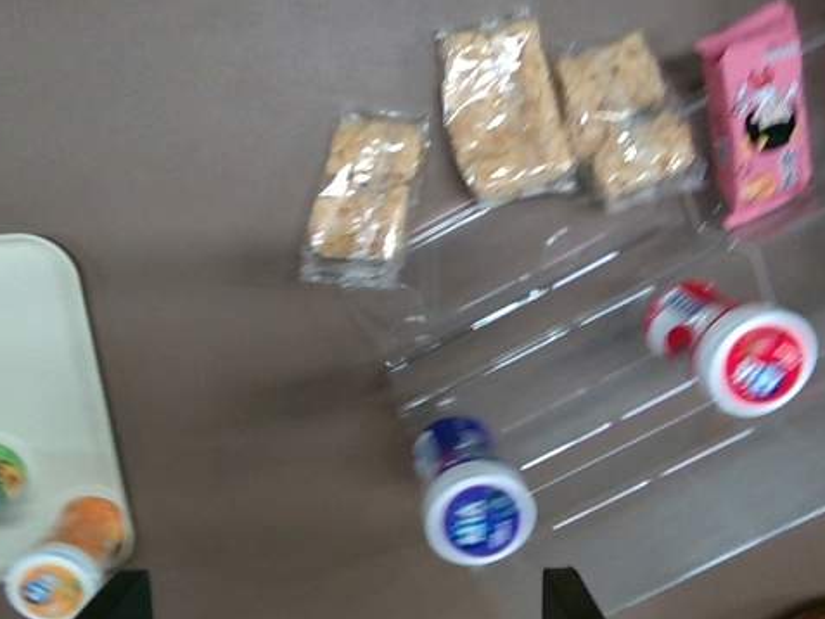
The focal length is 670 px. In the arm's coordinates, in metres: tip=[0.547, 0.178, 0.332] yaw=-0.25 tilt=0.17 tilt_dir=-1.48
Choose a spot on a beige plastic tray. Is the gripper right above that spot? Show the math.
Beige plastic tray: pixel (4, 370)
Spot straight below the gripper: (355, 287)
Gap right in the picture ≈ -0.256 m
Gap up in the picture ≈ -0.052 m
Picture right, in the arm's axes = (cos(yaw), sin(yaw)) = (cos(-0.25), sin(-0.25)) = (0.969, -0.247)
Picture up, in the arm's axes = (-sin(yaw), cos(yaw)) = (0.247, 0.969)
Move = gap right * picture right + gap up * picture up = -0.256 * (0.969, -0.247) + (-0.052) * (0.247, 0.969) = (-0.261, 0.013) m
New position = tip + move = (0.547, 0.178) + (-0.261, 0.013) = (0.286, 0.191) m
Distance to move = sqrt((-0.261)^2 + 0.013^2) = 0.261 m
Lined up (within 0.02 m)? 0.261 >= 0.02, so no
